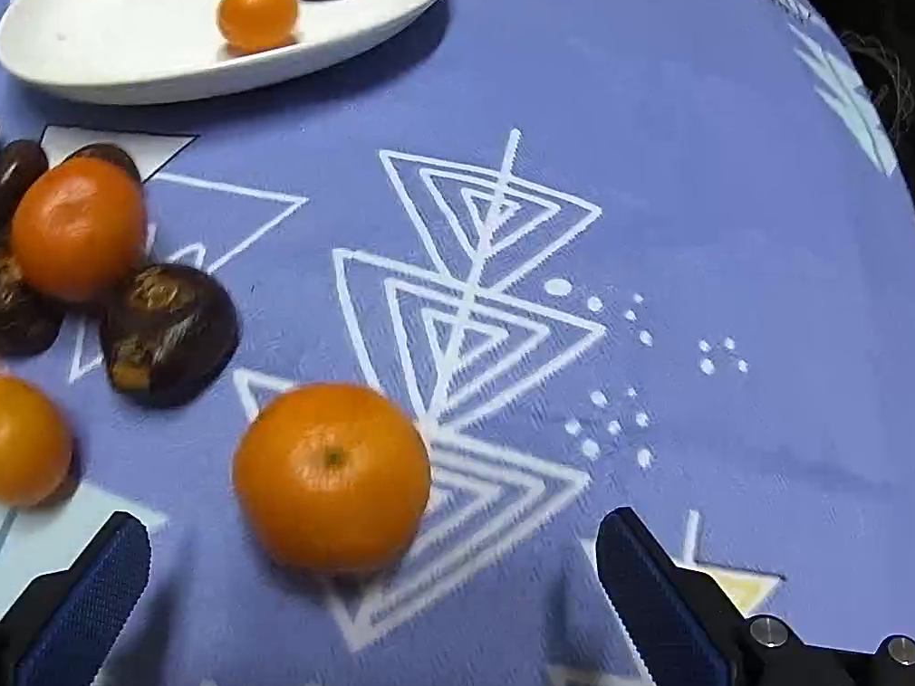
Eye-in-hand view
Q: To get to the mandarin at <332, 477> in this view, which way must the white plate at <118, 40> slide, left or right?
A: right
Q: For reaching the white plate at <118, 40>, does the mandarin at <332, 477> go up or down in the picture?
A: up
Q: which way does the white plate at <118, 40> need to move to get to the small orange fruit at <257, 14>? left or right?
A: right
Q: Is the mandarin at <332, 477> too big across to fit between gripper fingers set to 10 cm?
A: no
